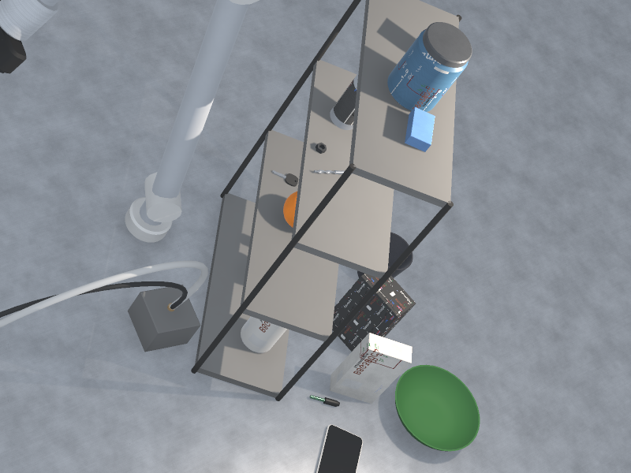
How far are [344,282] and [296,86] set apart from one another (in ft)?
1.53

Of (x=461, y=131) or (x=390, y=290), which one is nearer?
(x=390, y=290)

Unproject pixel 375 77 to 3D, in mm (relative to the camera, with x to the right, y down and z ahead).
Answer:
(95, -251, 2479)

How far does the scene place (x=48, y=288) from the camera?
278.2cm

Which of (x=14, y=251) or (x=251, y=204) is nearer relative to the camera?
(x=14, y=251)

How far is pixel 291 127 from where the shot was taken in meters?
3.27

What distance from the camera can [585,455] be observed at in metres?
3.12

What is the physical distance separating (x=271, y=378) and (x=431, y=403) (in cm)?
34.1

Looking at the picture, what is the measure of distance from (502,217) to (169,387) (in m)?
0.96

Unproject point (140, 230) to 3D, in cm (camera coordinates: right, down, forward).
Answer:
(-32.6, -1.1, 290.7)

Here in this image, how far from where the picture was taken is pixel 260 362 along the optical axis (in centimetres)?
287.8

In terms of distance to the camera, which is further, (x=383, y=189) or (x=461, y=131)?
(x=461, y=131)

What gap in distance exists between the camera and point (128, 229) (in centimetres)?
292.6

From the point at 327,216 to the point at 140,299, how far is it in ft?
1.38

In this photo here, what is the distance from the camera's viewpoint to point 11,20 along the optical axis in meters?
2.44

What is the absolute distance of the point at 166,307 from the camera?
2783 millimetres

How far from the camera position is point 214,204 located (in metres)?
3.06
